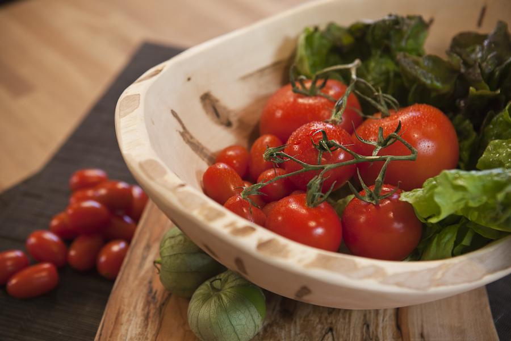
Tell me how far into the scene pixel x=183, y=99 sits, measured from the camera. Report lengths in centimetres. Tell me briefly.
Pixel x=183, y=99 is at a depth of 51cm.
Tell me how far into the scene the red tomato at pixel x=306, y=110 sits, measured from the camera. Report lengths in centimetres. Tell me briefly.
The red tomato at pixel x=306, y=110 is at a depth of 51cm.
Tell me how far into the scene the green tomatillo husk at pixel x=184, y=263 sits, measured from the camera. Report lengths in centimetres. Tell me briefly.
The green tomatillo husk at pixel x=184, y=263 is at a depth of 48cm.
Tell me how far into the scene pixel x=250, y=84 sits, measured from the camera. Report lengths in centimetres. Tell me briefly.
Pixel x=250, y=84 is at a depth of 56cm.
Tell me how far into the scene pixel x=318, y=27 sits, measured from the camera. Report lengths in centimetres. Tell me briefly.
Pixel x=318, y=27 is at a depth of 58cm.
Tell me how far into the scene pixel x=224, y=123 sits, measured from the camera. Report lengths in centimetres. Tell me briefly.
Pixel x=224, y=123 is at a depth of 55cm.
